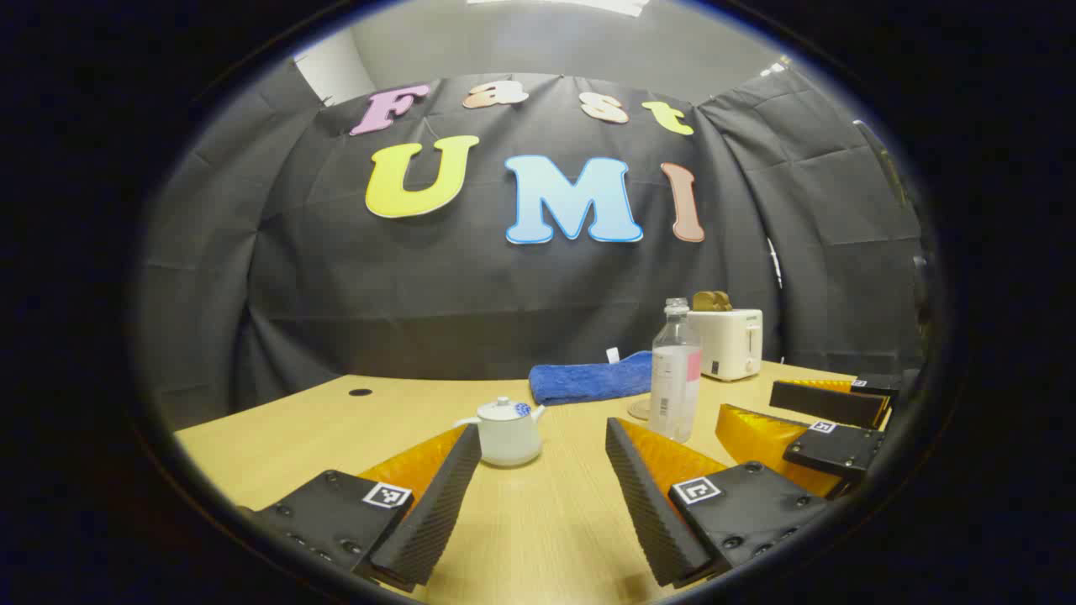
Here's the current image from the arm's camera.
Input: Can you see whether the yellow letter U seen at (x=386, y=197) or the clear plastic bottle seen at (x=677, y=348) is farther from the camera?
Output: the yellow letter U
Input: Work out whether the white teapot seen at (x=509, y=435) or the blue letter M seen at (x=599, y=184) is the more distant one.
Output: the blue letter M
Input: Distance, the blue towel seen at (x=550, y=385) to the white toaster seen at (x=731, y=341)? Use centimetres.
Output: approximately 39.1 cm
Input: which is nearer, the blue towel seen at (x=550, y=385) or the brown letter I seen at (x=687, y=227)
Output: the blue towel
